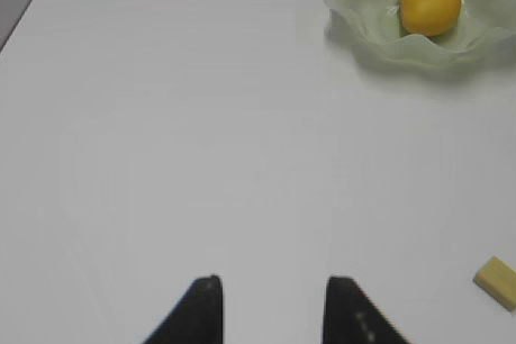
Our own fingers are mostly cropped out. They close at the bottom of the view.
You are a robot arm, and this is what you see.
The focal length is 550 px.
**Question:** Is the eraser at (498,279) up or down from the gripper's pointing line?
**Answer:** Move down.

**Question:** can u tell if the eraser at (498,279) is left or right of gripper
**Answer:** Easy: right.

